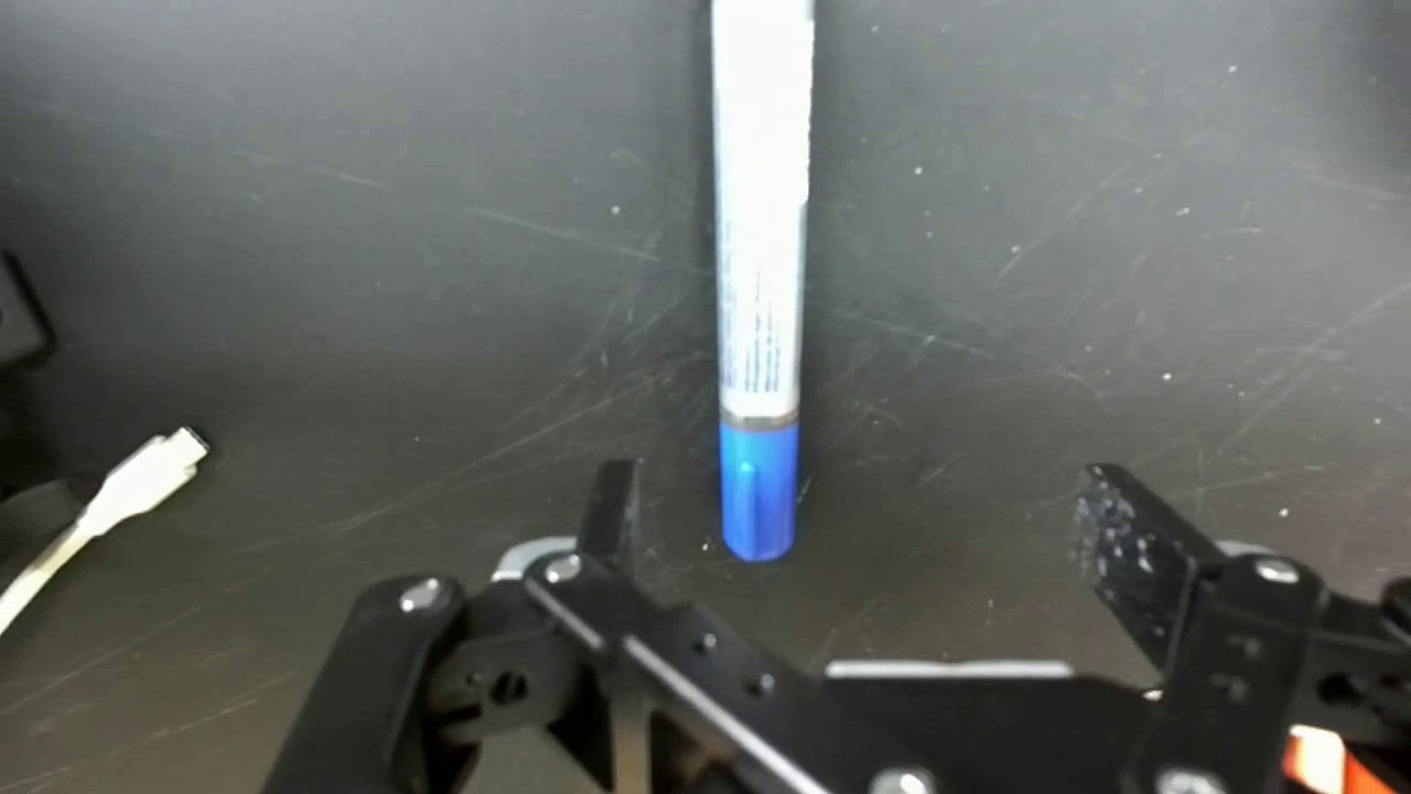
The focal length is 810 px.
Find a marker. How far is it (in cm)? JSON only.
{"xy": [758, 275], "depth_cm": 16.4}
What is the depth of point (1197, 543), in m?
0.127
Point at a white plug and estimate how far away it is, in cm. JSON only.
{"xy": [144, 479], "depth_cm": 18.4}
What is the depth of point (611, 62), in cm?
16.2
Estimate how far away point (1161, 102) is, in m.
0.169
